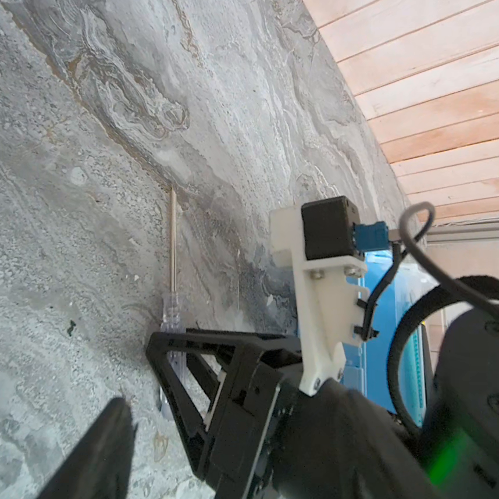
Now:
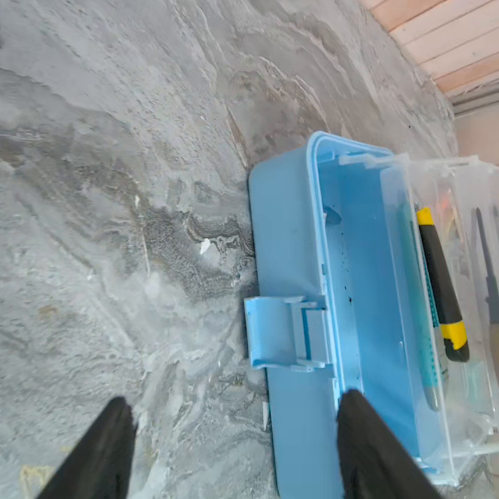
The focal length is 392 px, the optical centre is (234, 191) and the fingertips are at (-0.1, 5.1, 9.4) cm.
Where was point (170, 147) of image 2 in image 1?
[260, 219]
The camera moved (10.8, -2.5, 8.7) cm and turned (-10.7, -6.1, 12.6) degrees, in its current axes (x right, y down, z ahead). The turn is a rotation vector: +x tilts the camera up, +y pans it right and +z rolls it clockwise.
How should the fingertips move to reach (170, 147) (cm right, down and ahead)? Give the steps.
In image 1: (260, 219)
Lens distortion: small
With the camera's turn undone = (260, 219) rotated by (10.7, 6.1, -12.6) degrees = (300, 135)
Shift in x = 300 - 170 = 130 px
Pixels from centre = 300 - 234 = 66 px
Depth = (focal length × move right - pixels from centre × move ahead) / shift = (392 × 10.8 - 66 × 8.7) / 130 = (4233.6 - 574.2) / 130 = 3659.4 / 130 = 28.1 cm
Right of the camera ≈ -4.6 cm
Down from the camera ≈ -3.0 cm
Offset = (right, down, depth) - fingertips = (-4.6, -3.0, 28.1) - (-0.1, 5.1, 9.4) = (-4.5, -8.1, 18.7) cm
Would the fingertips close on that exact spot? no
